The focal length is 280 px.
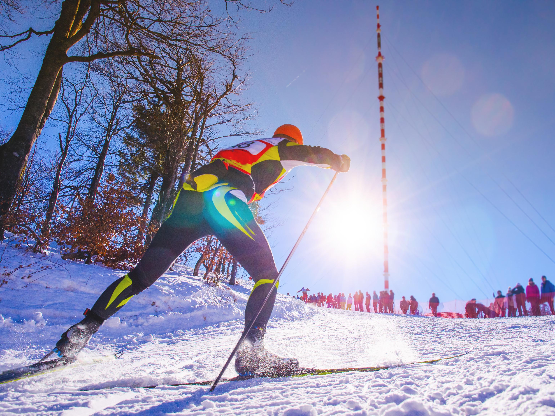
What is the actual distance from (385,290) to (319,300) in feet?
14.2

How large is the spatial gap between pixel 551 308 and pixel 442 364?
1025 centimetres

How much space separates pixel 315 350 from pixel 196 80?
9792 millimetres

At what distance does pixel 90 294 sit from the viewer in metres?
4.28

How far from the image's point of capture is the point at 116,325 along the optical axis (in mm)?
3567

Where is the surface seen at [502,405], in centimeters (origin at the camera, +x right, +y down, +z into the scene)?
(71, 62, 84)

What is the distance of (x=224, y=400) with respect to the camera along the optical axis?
1.11 metres

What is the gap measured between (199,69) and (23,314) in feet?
27.5

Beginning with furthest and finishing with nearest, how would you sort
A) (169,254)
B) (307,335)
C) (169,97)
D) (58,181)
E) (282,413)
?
(169,97) > (58,181) > (307,335) > (169,254) > (282,413)

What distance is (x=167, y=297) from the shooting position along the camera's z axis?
4.99 metres

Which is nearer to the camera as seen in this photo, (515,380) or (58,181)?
(515,380)

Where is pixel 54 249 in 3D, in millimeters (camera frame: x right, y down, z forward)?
(-4879, 923, 6310)

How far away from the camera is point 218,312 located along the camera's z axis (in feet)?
17.0

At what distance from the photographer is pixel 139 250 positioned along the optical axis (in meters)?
7.15

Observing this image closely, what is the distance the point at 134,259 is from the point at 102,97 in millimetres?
6868

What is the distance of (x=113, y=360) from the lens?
80.3 inches

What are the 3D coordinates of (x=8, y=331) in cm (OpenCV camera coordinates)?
(-254, 117, 274)

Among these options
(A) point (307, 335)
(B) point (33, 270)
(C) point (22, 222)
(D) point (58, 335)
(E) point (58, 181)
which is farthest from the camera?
(E) point (58, 181)

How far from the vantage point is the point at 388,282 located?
1658cm

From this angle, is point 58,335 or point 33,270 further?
point 33,270

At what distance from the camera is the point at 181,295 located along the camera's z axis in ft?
17.7

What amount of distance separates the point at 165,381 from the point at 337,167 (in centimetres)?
177

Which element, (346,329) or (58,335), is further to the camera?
(346,329)
